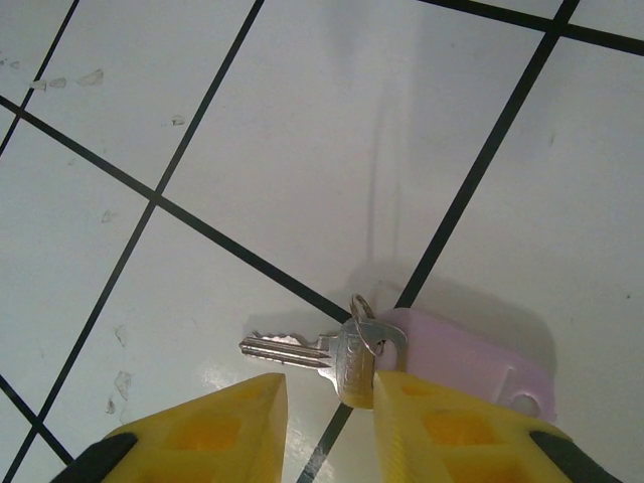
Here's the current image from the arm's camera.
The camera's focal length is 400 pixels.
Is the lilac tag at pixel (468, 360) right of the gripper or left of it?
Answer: Right
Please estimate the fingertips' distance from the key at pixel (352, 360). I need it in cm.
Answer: About 1.7 centimetres
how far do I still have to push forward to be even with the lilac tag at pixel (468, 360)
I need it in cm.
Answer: About 1.0 centimetres
